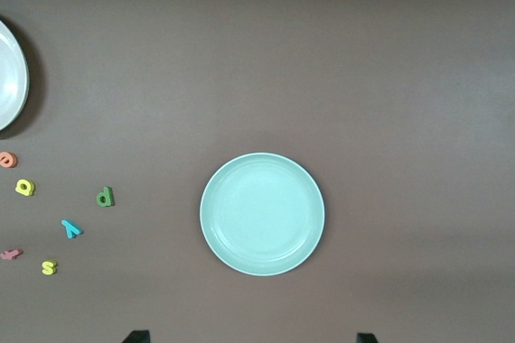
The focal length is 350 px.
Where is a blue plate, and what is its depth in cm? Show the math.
Location: (262, 214)
Opposite edges: (201, 208), (323, 220)
Apparent size = √((323 − 201)² + (220 − 208)²) = 123 px
True size ≈ 19.5 cm
Distance = focal length × true size ÷ apparent size = 350 × 19.5 ÷ 123 = 55.5 cm
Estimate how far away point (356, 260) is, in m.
0.581
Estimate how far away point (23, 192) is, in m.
0.584
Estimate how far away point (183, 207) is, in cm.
58.1
